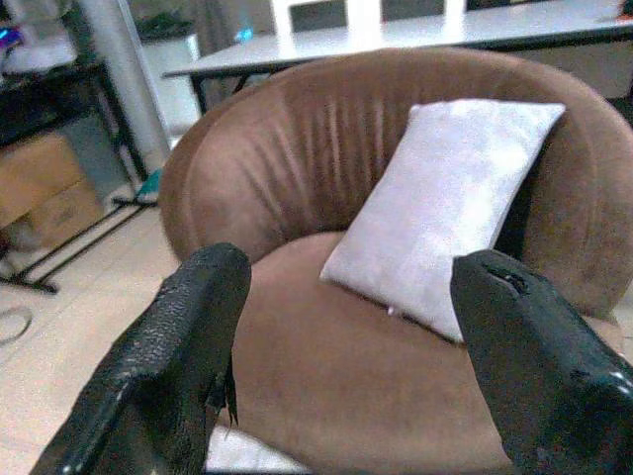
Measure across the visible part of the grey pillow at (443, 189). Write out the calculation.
Real span ~ 38.5 cm
Opposite edges: (392, 306), (483, 100)
Span in the image = sqrt((483 - 392)**2 + (306 - 100)**2) = 225 px
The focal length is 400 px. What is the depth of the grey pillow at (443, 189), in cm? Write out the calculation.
Depth = focal length * real span / span in the image = 400 * 38.5 / 225 = 68.4 cm
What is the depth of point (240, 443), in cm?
57.3
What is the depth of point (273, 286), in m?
0.776
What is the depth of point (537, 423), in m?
0.068
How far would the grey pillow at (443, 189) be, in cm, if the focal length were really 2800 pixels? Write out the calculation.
Depth = focal length * real span / span in the image = 2800 * 38.5 / 225 = 479.1 cm
